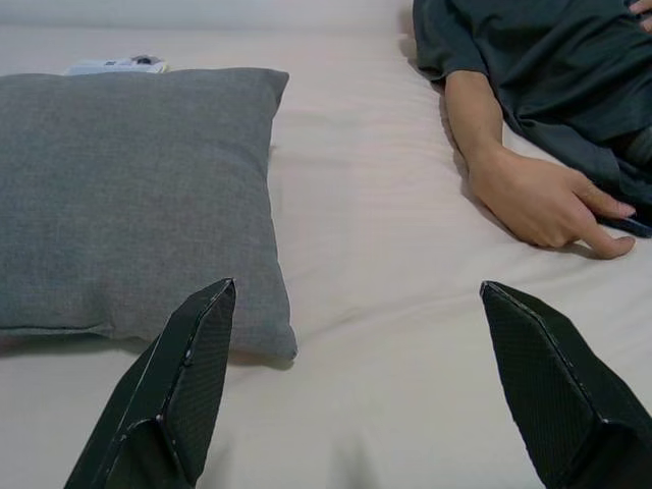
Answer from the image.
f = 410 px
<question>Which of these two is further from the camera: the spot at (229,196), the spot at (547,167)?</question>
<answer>the spot at (547,167)</answer>
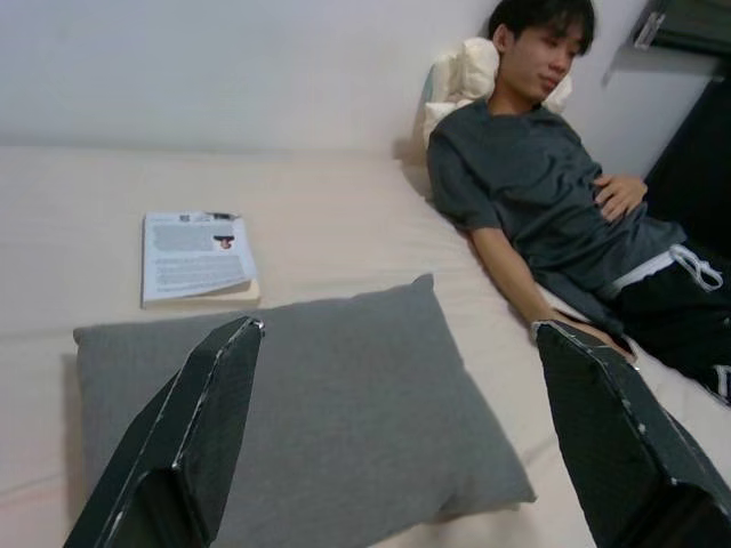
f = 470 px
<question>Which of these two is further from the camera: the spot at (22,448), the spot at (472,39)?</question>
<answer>the spot at (472,39)</answer>
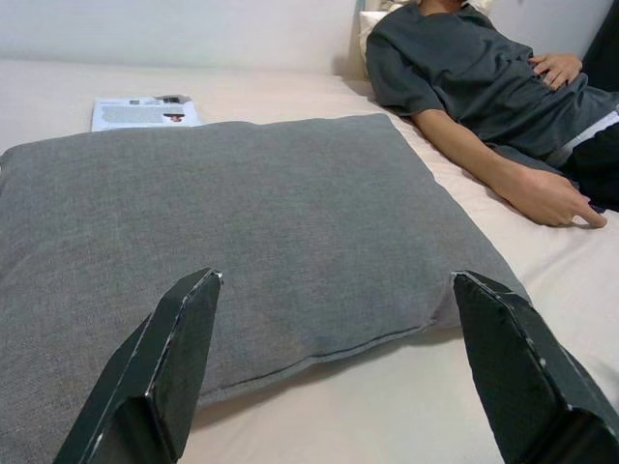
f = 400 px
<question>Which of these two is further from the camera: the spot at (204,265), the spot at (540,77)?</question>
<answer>the spot at (540,77)</answer>
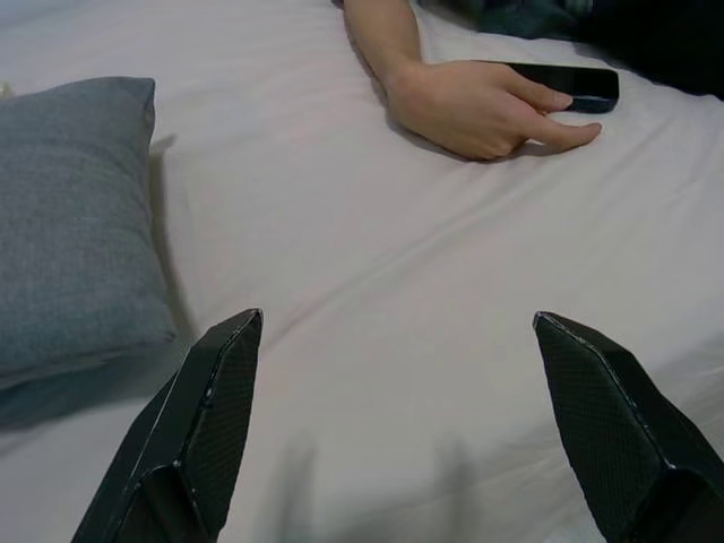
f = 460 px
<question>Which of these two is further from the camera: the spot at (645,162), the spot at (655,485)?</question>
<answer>the spot at (645,162)</answer>
